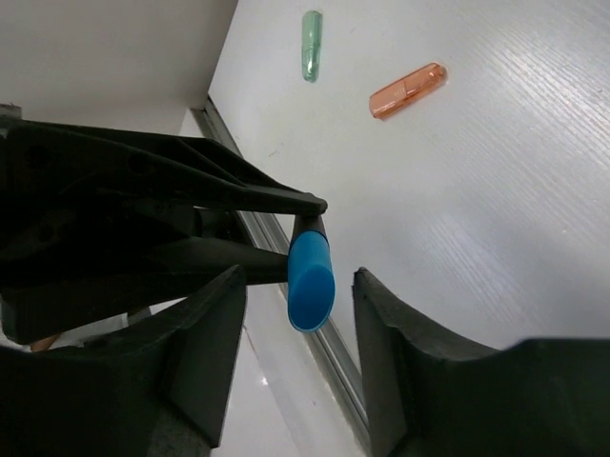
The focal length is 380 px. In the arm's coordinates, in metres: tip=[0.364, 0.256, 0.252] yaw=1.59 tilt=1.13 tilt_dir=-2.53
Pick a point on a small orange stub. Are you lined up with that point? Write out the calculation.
Small orange stub: at (405, 90)
Going straight down, the gripper lands at: (528, 247)
Error right in the image ≈ -0.110 m
Error up in the image ≈ 0.149 m
Image right, in the arm's axes = (cos(yaw), sin(yaw)) = (cos(1.59), sin(1.59)) = (-0.019, 1.000)
Image up, in the arm's axes = (-sin(yaw), cos(yaw)) = (-1.000, -0.019)
Move = error right · image right + error up · image up = -0.110 · (-0.019, 1.000) + 0.149 · (-1.000, -0.019) = (-0.147, -0.113) m
New position = tip + move = (0.364, 0.256) + (-0.147, -0.113) = (0.217, 0.143) m
Distance to move = √((-0.147)² + (-0.113)²) = 0.185 m
Lined up (within 0.02 m)? 0.185 ≥ 0.02, so no
